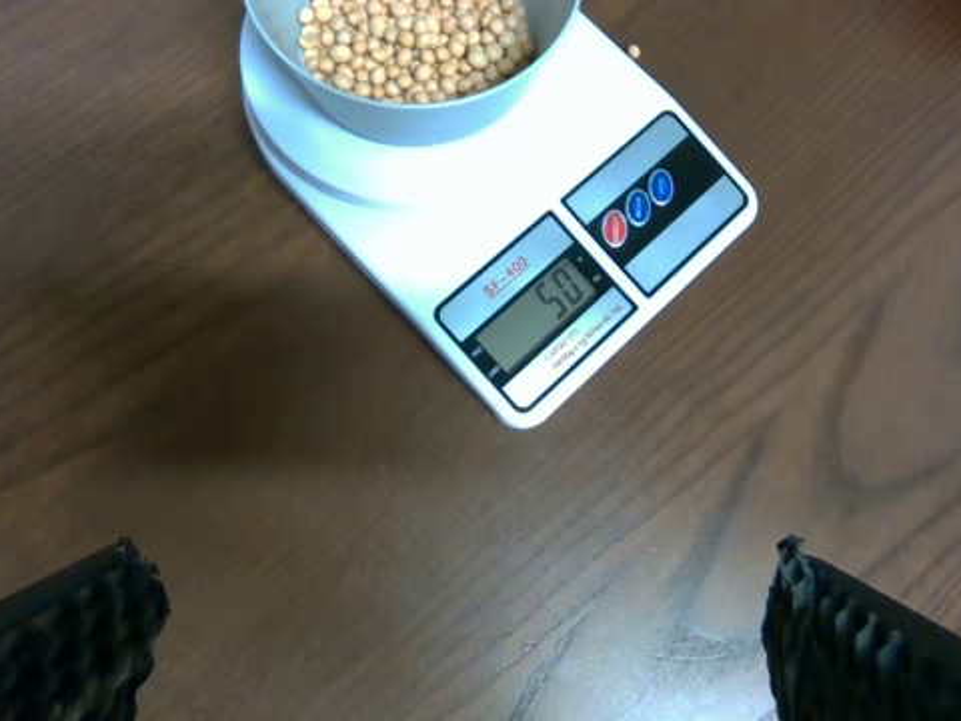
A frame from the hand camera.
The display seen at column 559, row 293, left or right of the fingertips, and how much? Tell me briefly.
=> About 1.5 inches to the right, I think.
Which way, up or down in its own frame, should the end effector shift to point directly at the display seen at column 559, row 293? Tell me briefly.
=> The gripper should go down.
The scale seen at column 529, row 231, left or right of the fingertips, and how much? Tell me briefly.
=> About 1.0 inches to the right, I think.
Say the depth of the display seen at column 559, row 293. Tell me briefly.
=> It's 10.6 inches away.
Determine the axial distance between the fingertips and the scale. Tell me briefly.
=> Around 7.7 inches forward.
